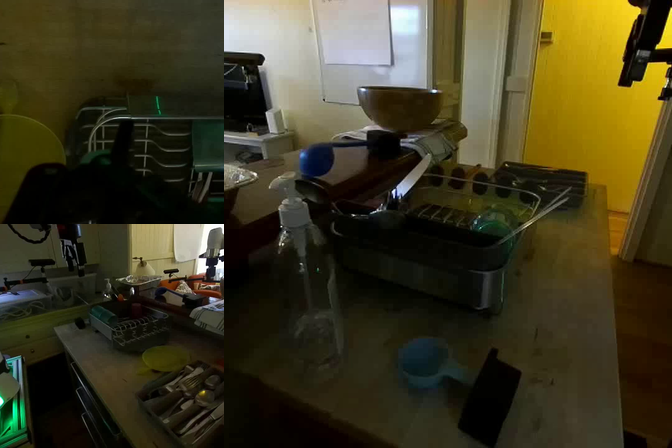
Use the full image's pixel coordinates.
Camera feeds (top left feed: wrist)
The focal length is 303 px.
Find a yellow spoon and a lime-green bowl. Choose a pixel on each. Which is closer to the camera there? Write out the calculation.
Yellow spoon: at (7, 94), depth ≈ 49.0 cm
Lime-green bowl: at (4, 158), depth ≈ 54.0 cm
Compare the depths: 49.0 < 54.0
Answer: yellow spoon
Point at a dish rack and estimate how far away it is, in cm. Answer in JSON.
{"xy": [213, 107], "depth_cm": 48.1}
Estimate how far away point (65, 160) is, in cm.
55.2
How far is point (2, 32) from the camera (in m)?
0.458
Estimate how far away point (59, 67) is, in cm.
49.0
